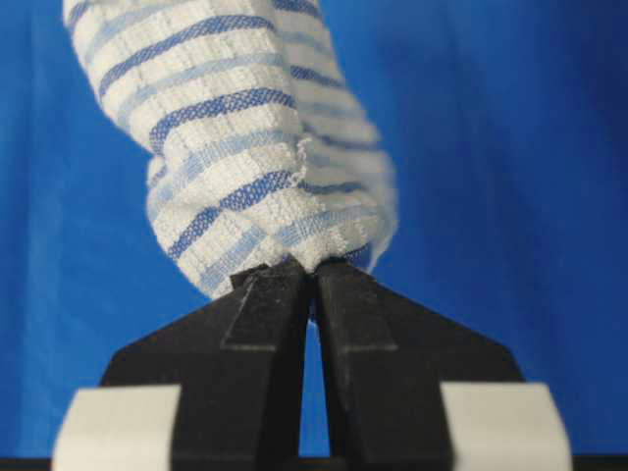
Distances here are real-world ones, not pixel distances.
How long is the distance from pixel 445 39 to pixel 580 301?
200 millimetres

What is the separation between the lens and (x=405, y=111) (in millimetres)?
421

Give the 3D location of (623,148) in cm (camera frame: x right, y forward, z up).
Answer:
(20.9, 42.6, 6.4)

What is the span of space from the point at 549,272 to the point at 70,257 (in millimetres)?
285

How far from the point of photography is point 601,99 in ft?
1.440

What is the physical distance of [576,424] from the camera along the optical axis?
0.356 meters

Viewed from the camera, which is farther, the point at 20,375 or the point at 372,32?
the point at 372,32

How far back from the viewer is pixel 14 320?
0.351 meters

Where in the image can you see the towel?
(245, 146)

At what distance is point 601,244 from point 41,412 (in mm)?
341

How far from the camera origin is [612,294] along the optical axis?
15.20 inches

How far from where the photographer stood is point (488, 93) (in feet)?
1.417

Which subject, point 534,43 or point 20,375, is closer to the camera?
point 20,375

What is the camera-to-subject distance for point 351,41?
0.437 metres

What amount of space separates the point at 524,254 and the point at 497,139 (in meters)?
0.081

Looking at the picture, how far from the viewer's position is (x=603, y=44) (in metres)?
0.457

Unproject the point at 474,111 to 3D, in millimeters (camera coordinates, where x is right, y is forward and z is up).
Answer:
(110, 426, 89)
